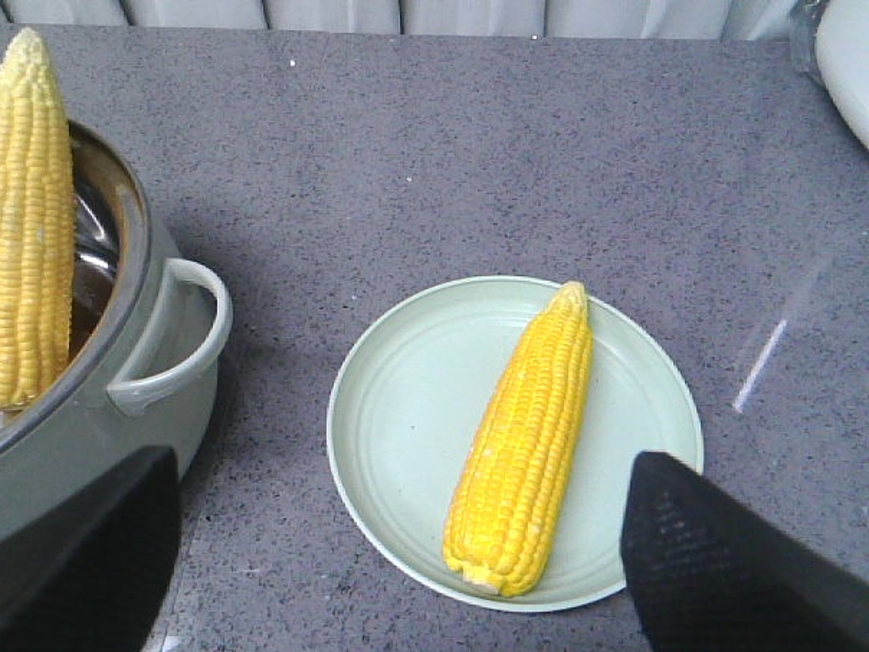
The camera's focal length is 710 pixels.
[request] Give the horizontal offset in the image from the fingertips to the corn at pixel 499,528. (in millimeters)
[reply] 40 millimeters right, approximately.
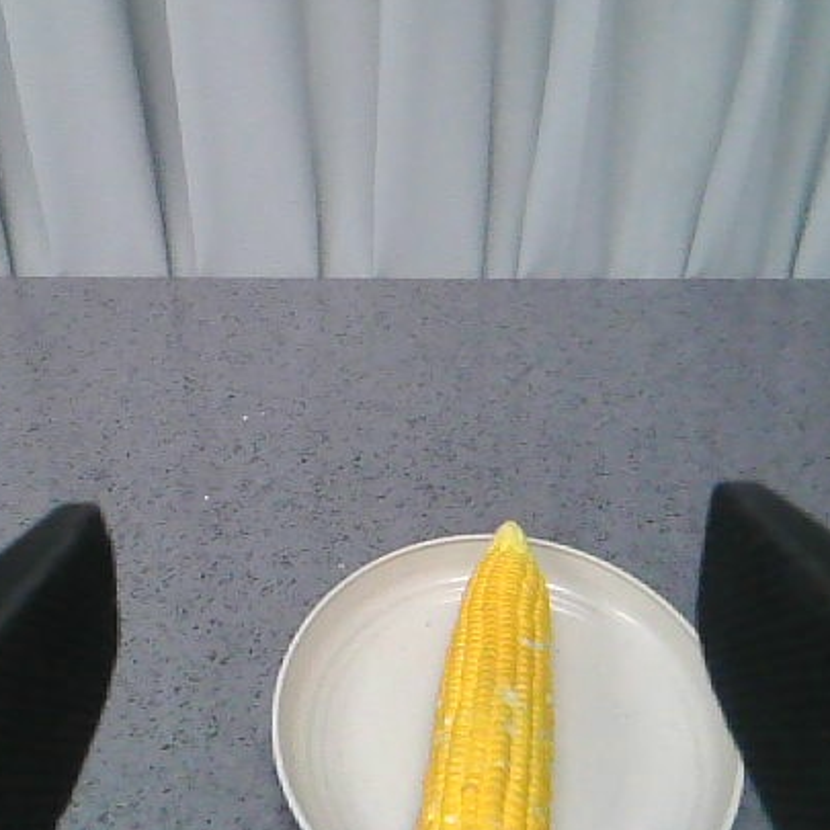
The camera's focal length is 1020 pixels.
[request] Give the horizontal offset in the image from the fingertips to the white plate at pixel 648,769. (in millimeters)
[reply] 105 millimeters right, approximately.
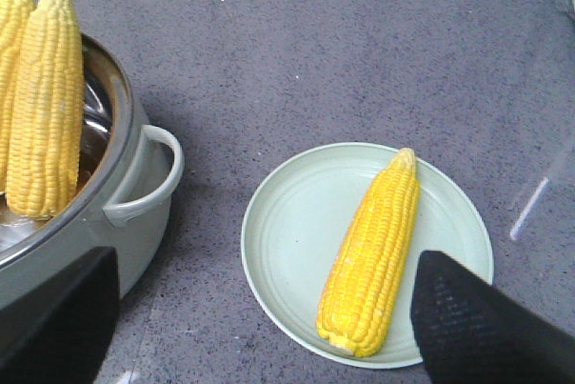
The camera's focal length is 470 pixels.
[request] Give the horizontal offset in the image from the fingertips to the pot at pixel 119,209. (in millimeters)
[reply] 94 millimeters left, approximately.
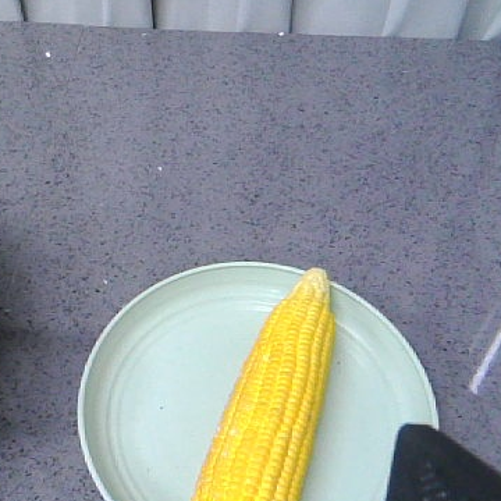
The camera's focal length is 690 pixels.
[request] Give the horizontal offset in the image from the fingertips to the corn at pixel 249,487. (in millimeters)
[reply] 32 millimeters right, approximately.
